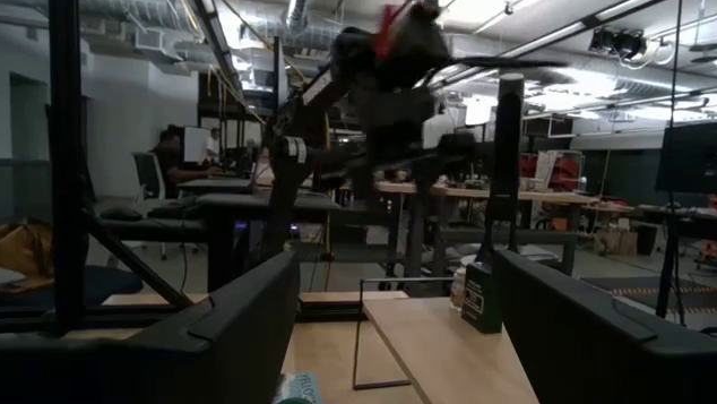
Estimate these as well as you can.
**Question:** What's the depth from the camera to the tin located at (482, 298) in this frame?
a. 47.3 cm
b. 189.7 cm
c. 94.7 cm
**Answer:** a.

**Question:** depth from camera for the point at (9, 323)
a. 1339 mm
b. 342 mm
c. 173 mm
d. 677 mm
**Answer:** d.

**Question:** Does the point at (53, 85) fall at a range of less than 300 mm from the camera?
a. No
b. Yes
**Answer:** a.

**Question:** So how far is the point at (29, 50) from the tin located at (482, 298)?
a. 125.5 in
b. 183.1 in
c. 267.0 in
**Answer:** c.

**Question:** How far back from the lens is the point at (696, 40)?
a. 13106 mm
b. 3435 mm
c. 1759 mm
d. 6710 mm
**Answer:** b.

